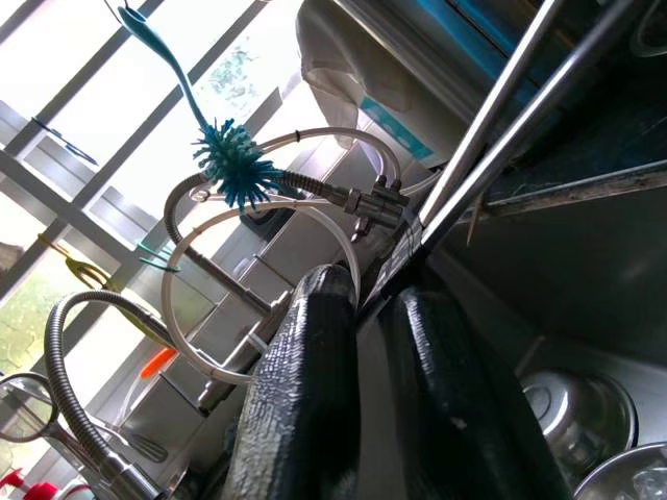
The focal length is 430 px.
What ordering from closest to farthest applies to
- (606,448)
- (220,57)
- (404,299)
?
1. (404,299)
2. (606,448)
3. (220,57)

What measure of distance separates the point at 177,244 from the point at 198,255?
0.091ft

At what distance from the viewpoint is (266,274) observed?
0.542 m

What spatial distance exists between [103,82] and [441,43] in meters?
0.482

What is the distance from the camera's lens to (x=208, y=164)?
1.277 feet

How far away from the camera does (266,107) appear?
594mm

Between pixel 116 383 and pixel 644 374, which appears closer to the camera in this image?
pixel 644 374

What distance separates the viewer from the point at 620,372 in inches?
16.61

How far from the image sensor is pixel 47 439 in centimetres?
50.2

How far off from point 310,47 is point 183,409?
46.0 centimetres

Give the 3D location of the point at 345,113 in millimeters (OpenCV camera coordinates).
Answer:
(13, -181, 543)

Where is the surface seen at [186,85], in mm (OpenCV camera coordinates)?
(-170, -189, 474)

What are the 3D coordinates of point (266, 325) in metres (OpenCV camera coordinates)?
(-0.084, 0.089, 0.508)

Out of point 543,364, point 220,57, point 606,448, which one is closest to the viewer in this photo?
point 606,448

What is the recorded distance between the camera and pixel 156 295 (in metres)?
0.561

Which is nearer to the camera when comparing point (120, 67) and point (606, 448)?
point (606, 448)

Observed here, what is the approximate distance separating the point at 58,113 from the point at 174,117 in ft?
0.486

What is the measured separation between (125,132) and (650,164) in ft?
1.958

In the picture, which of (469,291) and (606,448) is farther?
(469,291)

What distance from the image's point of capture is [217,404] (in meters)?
0.508

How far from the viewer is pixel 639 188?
0.221 m

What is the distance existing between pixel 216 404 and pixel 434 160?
394mm

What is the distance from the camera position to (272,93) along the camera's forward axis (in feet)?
1.950
